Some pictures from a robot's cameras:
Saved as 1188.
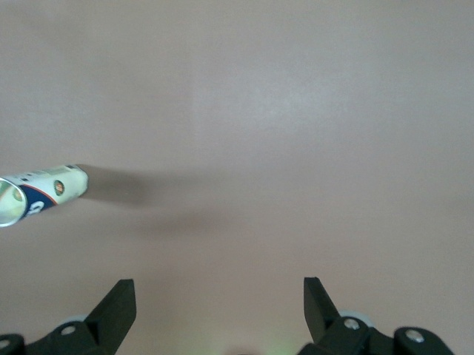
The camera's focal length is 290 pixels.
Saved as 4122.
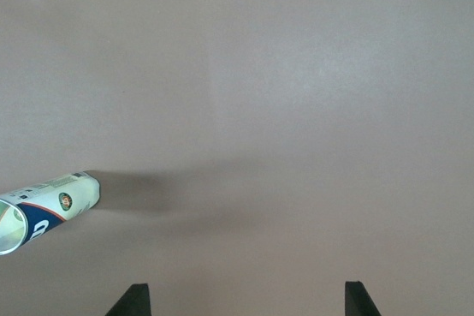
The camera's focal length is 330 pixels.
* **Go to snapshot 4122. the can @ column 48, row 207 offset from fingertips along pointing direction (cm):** 30.6
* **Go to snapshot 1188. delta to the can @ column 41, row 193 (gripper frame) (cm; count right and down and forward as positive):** [-30.8, -0.1, +30.5]
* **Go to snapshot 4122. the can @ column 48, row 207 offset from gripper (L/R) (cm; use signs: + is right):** -30.3
